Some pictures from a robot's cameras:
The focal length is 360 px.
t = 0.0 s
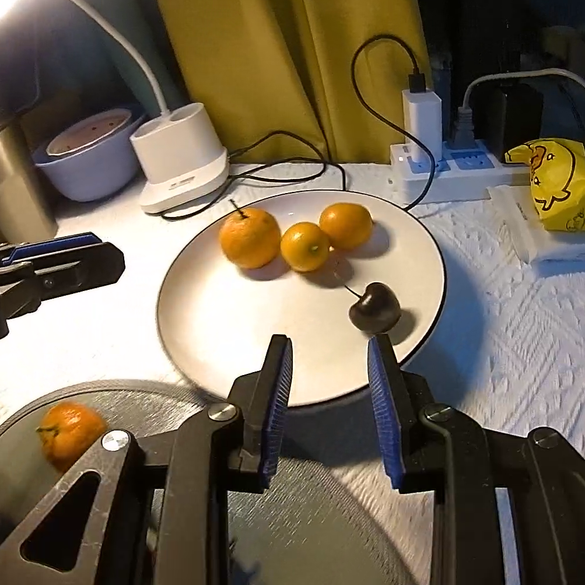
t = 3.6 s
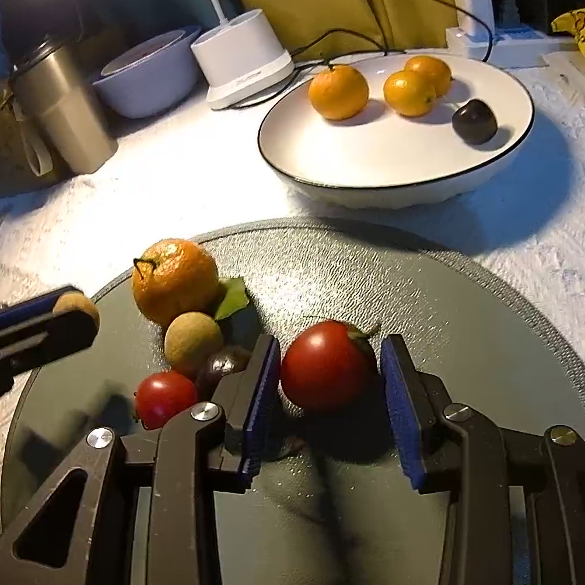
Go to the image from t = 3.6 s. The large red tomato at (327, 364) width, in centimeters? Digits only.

3.2

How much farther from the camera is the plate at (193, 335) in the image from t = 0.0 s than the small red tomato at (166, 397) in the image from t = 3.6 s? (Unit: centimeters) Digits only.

9.1

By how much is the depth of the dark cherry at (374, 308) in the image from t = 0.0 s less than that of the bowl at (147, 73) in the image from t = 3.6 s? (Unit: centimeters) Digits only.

13.5

